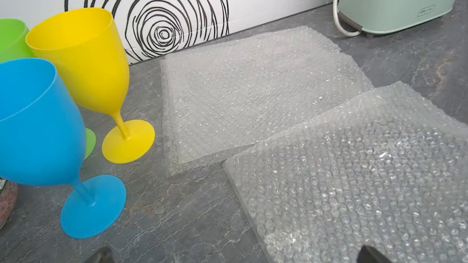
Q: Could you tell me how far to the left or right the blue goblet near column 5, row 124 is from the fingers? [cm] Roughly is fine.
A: Left 15 cm.
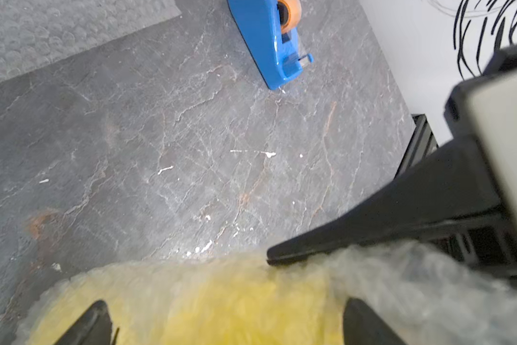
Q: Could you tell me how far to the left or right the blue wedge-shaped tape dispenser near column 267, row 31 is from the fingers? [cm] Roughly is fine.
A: Right 5 cm.
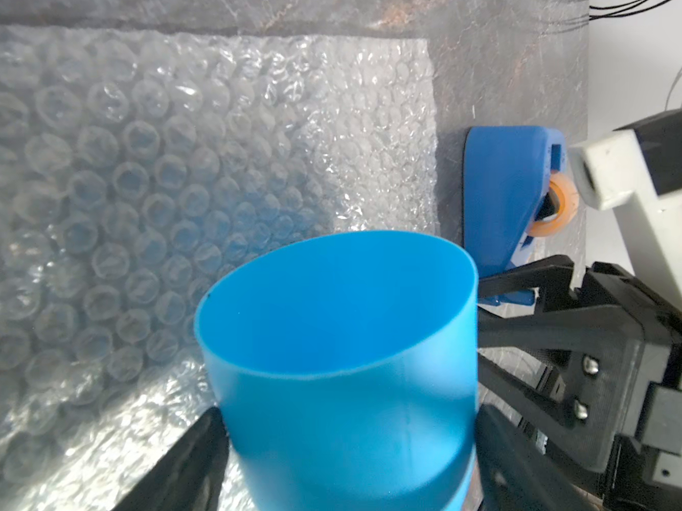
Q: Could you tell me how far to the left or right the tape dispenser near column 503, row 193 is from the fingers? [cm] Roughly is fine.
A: Right 10 cm.
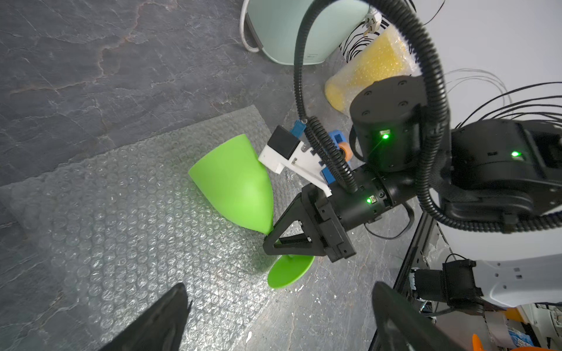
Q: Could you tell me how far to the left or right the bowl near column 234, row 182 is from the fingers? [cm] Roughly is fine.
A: Left 5 cm.
